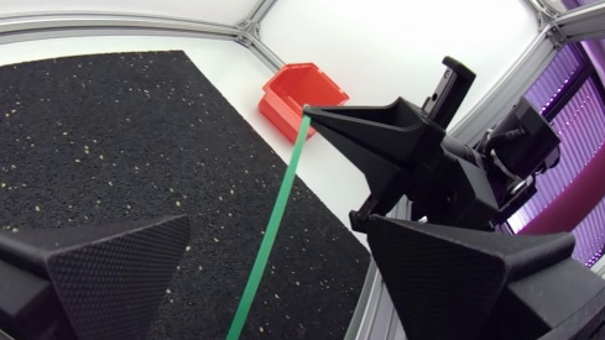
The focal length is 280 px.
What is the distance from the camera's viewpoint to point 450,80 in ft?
0.56

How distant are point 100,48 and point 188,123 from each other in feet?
0.77

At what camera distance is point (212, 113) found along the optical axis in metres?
0.48

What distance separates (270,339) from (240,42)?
85.0cm

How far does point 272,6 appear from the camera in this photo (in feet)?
2.67

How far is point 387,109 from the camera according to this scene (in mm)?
210

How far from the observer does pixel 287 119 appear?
0.57 m

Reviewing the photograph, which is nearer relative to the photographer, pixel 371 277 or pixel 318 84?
pixel 371 277

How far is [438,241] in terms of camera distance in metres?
0.07

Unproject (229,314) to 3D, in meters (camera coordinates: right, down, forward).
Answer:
(-0.075, 0.158, 0.267)

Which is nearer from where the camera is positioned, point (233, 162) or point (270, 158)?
point (233, 162)

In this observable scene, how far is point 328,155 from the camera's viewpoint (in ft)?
2.35

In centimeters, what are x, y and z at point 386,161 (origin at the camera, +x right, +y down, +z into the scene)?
(5.9, -0.5, 19.1)

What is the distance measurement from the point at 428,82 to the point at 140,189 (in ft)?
2.51

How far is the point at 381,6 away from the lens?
2.301ft

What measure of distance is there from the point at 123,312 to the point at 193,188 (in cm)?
29.8

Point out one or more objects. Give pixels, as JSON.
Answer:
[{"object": "green cable tie", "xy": [287, 174]}]
